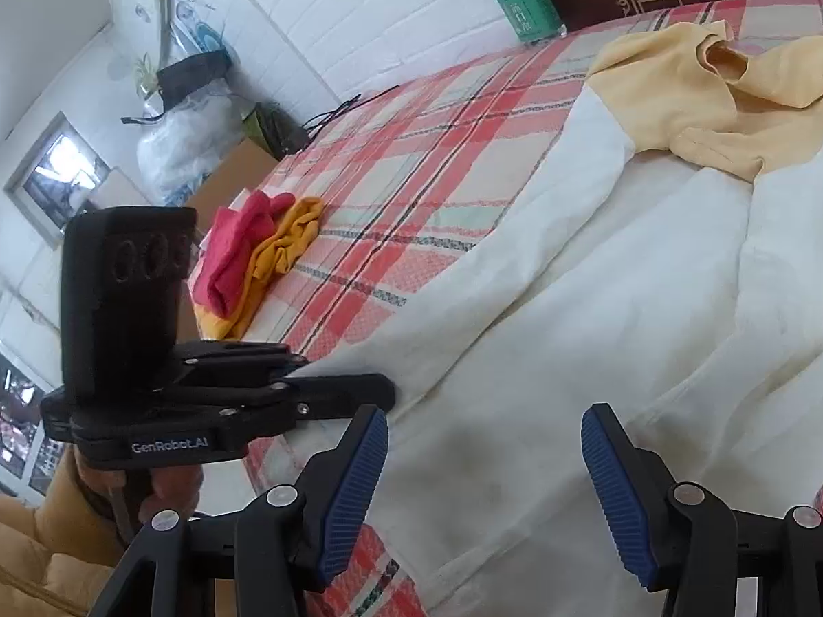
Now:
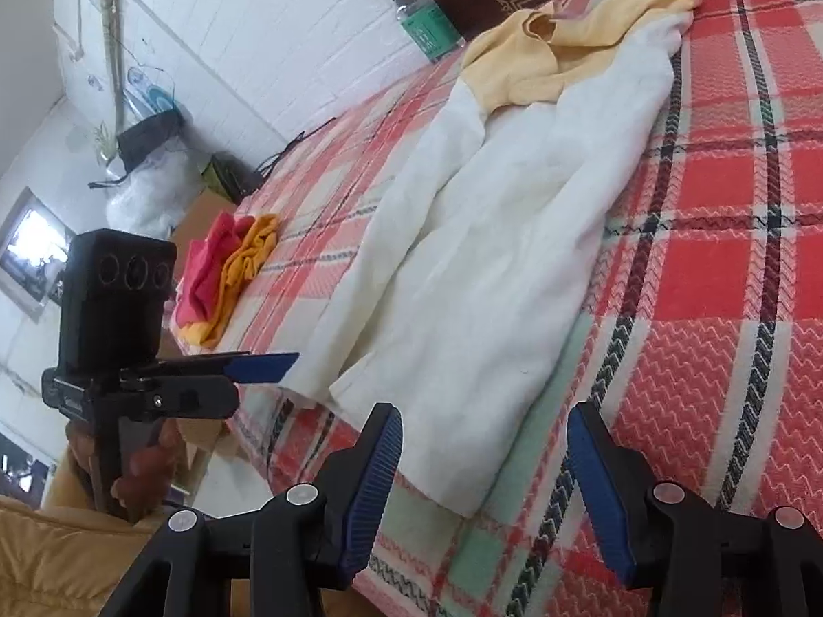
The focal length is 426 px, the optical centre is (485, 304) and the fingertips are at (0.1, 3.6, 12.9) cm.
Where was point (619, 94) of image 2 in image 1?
out of view
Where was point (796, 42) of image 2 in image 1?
out of view
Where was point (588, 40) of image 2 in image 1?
[778, 96]
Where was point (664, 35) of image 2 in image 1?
out of view
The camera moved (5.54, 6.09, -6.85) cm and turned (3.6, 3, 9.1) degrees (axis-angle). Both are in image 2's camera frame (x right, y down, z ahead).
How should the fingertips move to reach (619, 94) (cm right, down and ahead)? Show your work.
Same point in image 1: out of view, so can't triangulate
Depth ~ 19.0 cm
Right of the camera ~ 6.8 cm
Down from the camera ~ -10.7 cm
Offset = (right, down, depth) - fingertips = (6.8, -10.7, 19.0) - (0.1, 3.6, 12.9) = (6.7, -14.3, 6.1) cm
Between the fingers? no
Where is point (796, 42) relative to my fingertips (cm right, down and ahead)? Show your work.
Same point in image 1: out of view, so can't triangulate
Depth ~ 15.2 cm
Right of the camera ~ 17.1 cm
Down from the camera ~ -14.4 cm
Offset = (right, down, depth) - fingertips = (17.1, -14.4, 15.2) - (0.1, 3.6, 12.9) = (17.0, -18.0, 2.3) cm
Between the fingers? no
